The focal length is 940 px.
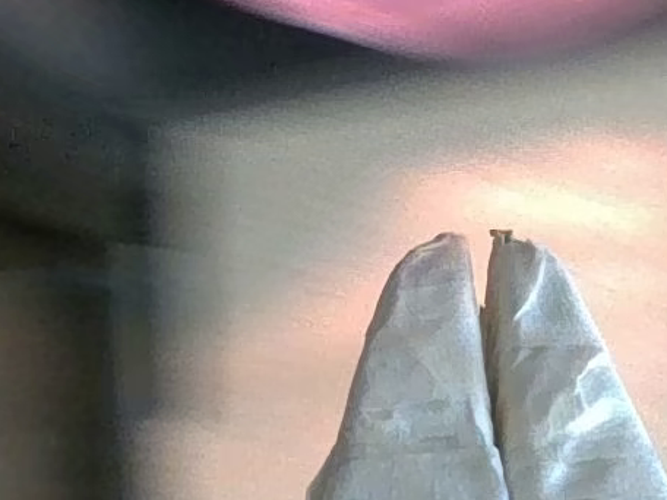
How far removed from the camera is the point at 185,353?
406 mm

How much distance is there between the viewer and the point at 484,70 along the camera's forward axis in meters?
0.390

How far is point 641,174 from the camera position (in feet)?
1.215

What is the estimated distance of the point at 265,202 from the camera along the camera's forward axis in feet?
1.333

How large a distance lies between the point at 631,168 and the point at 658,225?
0.084ft

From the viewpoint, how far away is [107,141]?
41.8cm

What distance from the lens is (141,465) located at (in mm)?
406

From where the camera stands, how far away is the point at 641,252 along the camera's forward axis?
0.367 m

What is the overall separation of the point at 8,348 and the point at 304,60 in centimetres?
18.5

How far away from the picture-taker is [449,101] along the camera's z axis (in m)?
0.394

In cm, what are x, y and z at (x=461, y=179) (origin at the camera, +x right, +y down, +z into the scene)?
(5.4, -2.9, 38.9)

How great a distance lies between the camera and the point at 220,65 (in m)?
0.404

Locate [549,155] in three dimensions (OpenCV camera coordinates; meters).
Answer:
(0.089, -0.038, 0.381)

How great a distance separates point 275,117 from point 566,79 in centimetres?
12.3

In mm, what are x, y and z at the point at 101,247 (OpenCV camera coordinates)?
(-102, 0, 419)
